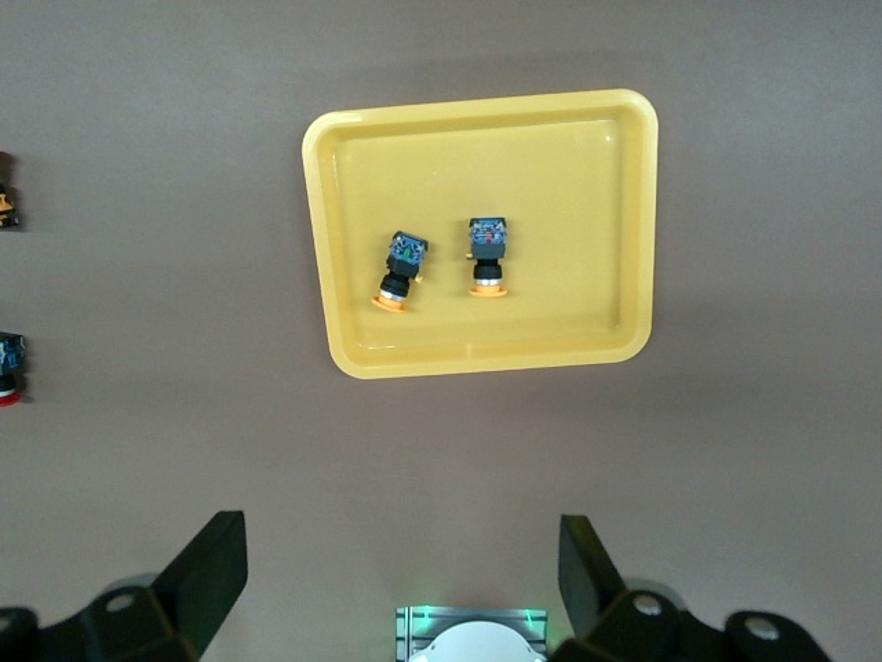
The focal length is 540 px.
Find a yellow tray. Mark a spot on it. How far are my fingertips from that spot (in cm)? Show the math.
Where the fingertips would meet: at (409, 527), depth ≈ 16.4 cm
Yellow tray: at (607, 192), depth ≈ 53.6 cm
Forward = object depth - fingertip depth = 53.6 - 16.4 = 37.2 cm
Right of the fingertips ≈ 17.5 cm
Down from the fingertips ≈ -20.2 cm
Distance = √(forward² + right² + down²) = √(37.2² + 17.5² + (-20.2)²) = 45.8 cm
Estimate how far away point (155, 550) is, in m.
0.667
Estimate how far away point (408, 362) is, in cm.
57.0
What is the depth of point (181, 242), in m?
0.555
